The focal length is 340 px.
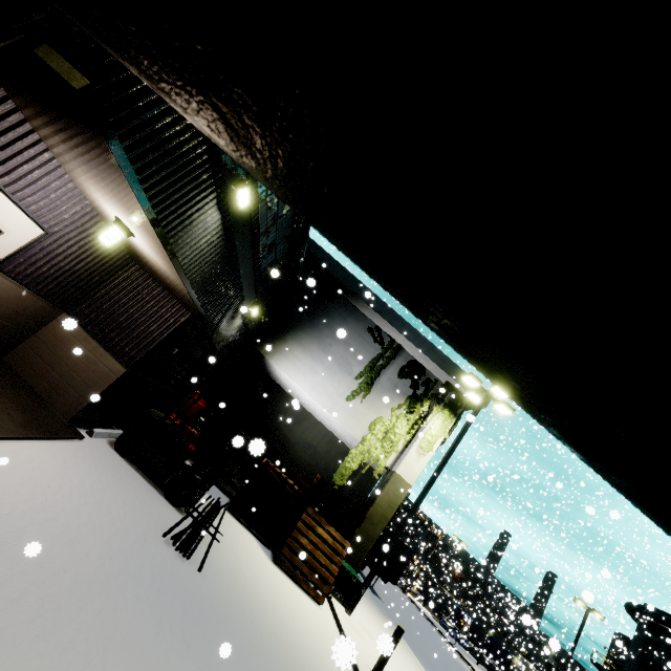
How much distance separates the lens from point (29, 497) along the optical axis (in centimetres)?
438

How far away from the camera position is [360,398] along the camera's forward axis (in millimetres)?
15820

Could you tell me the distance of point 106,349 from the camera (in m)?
7.61

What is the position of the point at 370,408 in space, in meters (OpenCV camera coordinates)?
(1.65, 3.43, 15.79)

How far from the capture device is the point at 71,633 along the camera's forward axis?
3.22m

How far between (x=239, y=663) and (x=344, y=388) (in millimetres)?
11346

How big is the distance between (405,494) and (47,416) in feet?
42.2

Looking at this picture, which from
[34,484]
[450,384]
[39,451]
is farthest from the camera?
[450,384]

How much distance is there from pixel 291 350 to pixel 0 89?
12.4m

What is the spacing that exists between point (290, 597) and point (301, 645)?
209 centimetres

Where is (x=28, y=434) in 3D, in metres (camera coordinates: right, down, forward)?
(-5.03, 1.63, 5.50)

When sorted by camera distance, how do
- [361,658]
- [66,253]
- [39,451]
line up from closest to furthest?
[39,451] → [66,253] → [361,658]

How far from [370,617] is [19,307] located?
15.9 m

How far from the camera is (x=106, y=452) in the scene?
7512 mm

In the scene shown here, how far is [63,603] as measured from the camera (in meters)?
3.43

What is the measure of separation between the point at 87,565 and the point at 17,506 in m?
1.10

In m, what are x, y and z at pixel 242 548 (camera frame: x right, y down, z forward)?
(-2.53, 5.81, 9.13)

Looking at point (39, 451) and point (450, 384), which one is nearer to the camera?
point (39, 451)

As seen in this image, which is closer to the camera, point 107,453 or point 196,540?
point 196,540

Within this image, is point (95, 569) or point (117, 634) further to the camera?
point (95, 569)

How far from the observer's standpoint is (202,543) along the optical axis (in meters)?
7.38

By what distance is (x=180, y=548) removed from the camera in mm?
6109

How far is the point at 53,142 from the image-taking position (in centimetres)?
452
